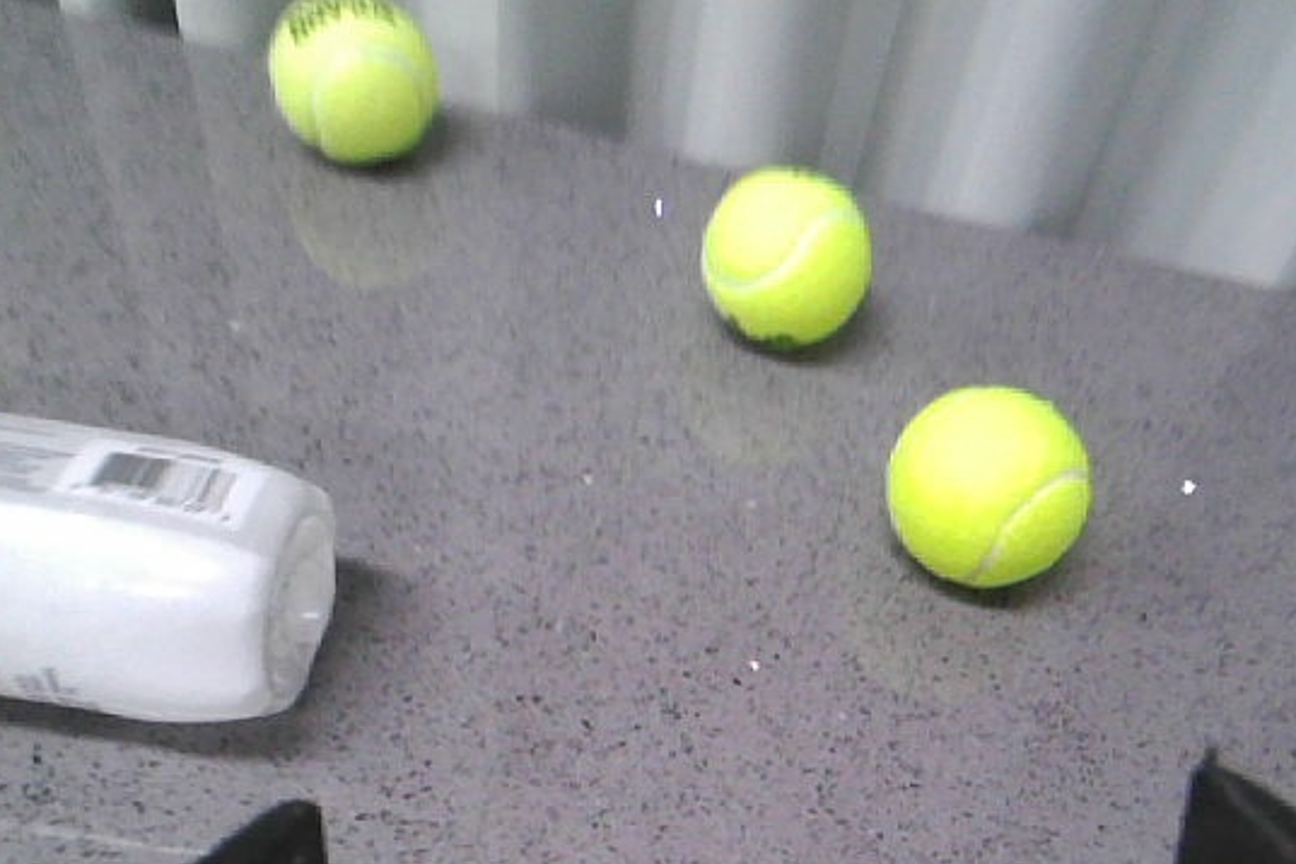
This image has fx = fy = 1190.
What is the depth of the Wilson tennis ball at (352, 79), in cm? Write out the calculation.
Actual size ≈ 6.8 cm
Edges: (271, 79), (438, 79)
Apparent size = 438 - 271 = 167 px
Distance = focal length * actual size / apparent size = 1190 * 6.8 / 167 = 48.5 cm
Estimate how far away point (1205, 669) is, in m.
0.404
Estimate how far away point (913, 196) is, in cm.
60.4
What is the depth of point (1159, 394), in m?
0.513
